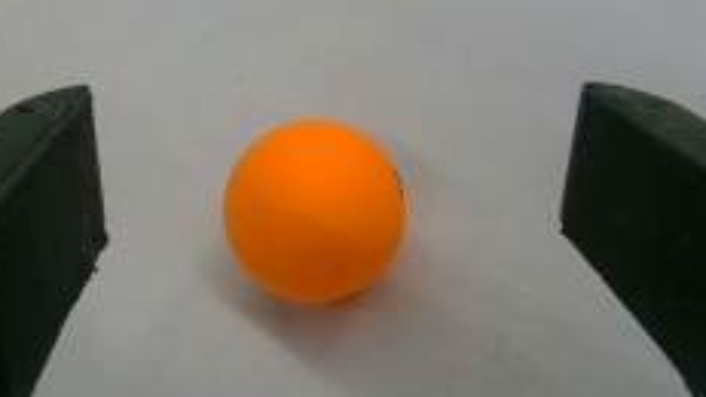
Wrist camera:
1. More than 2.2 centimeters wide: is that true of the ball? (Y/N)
Y
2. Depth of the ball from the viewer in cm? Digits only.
13.3
